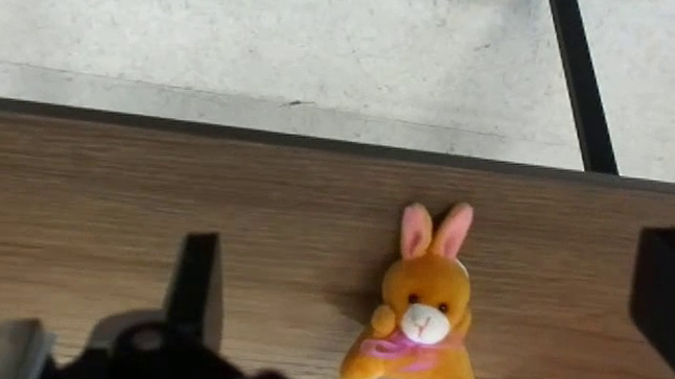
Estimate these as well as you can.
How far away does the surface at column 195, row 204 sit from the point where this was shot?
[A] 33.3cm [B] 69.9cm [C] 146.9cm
A
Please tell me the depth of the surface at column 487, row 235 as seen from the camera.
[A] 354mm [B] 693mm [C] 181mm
A
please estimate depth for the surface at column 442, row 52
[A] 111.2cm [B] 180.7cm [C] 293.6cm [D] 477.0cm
A
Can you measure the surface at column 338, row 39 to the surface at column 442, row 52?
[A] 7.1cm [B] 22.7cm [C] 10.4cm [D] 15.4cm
D
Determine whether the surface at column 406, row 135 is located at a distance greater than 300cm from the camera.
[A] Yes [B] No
B
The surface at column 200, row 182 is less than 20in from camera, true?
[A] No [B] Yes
B
